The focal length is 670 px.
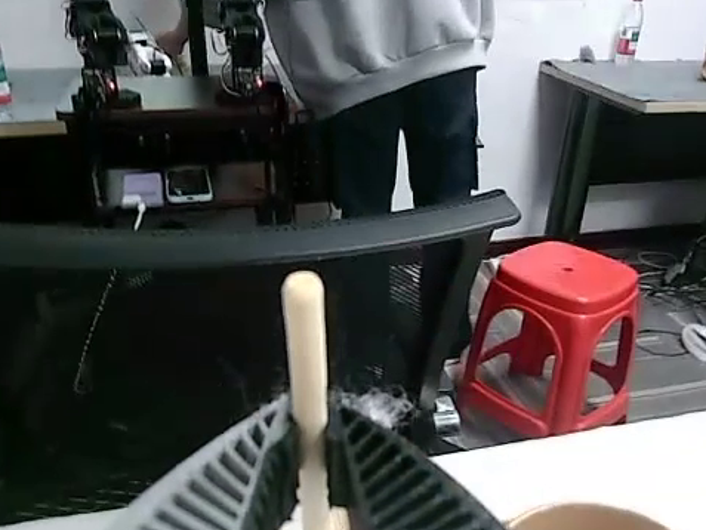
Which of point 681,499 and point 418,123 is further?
point 418,123

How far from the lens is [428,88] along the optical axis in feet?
4.091

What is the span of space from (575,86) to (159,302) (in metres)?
1.879

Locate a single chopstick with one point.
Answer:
(305, 338)

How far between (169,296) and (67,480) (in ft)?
0.864

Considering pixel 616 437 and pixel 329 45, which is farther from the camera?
pixel 329 45

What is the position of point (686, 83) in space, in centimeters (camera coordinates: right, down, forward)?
(97.3, -53.0, 203.4)

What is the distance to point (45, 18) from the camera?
1738mm

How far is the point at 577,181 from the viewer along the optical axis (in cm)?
232.9

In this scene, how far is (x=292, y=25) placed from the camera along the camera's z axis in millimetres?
1169

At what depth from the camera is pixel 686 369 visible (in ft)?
6.352

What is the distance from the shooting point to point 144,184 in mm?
1176

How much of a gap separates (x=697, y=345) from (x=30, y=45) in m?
2.050

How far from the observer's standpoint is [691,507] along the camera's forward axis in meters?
0.439

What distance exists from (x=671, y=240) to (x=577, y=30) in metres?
0.927

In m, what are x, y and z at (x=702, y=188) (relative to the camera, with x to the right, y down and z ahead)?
(1.299, -0.282, 2.579)

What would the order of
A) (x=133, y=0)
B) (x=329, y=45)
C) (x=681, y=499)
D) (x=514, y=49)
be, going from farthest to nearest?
(x=514, y=49), (x=133, y=0), (x=329, y=45), (x=681, y=499)

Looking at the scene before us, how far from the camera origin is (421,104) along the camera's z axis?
1.272 metres
